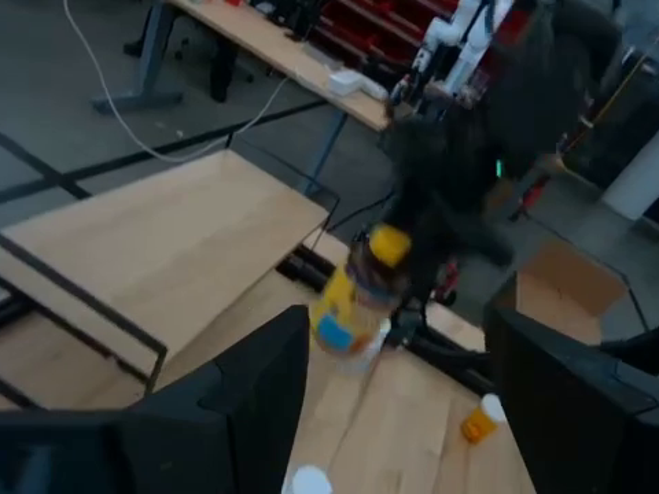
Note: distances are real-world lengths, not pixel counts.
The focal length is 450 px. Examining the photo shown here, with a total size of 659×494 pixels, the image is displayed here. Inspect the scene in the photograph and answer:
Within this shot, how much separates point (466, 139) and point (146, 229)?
0.343 metres

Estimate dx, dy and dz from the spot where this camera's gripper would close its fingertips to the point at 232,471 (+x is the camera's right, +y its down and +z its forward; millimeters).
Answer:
(-31, 10, -48)

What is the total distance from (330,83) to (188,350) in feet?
6.026

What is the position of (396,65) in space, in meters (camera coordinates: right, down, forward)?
(0.379, -1.025, 2.487)

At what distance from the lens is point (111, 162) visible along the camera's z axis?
232.9cm

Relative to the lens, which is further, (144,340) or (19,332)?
(19,332)

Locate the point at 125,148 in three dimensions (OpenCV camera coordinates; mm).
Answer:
(-1093, -529, 2478)

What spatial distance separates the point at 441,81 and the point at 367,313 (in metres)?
2.215

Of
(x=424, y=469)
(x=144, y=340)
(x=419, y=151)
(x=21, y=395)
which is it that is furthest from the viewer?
(x=424, y=469)

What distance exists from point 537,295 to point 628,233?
3602 millimetres

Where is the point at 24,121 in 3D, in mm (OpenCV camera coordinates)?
(-1492, -616, 2281)

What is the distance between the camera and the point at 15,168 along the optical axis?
2001 mm

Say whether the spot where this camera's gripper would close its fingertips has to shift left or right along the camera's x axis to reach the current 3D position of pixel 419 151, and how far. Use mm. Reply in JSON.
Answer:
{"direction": "right", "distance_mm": 59}

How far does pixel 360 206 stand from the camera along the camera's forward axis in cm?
315.2

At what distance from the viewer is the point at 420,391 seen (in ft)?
2.297

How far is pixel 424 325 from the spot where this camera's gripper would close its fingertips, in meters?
0.714

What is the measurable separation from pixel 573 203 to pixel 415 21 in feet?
9.580

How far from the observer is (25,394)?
1.508 feet

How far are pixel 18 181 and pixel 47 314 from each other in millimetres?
1919

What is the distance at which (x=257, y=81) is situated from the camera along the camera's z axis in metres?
4.189

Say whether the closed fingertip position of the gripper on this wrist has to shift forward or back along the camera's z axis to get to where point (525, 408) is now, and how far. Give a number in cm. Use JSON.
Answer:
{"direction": "back", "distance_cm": 2.5}

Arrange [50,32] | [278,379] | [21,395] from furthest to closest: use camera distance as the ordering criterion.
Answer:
[50,32]
[21,395]
[278,379]

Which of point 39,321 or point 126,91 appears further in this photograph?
point 126,91

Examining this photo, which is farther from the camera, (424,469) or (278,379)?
(424,469)

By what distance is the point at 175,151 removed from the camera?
8.806 feet

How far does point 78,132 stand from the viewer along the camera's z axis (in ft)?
7.915

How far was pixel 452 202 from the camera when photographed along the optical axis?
1.260 feet
